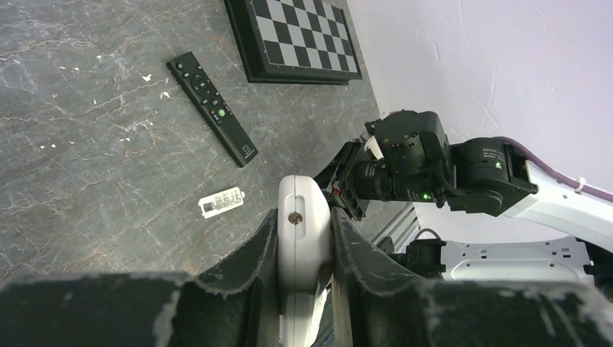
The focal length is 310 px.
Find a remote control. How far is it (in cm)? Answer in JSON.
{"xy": [186, 69], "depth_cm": 36.4}
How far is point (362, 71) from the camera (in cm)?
79.2
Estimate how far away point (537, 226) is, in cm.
73.0
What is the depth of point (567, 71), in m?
0.632
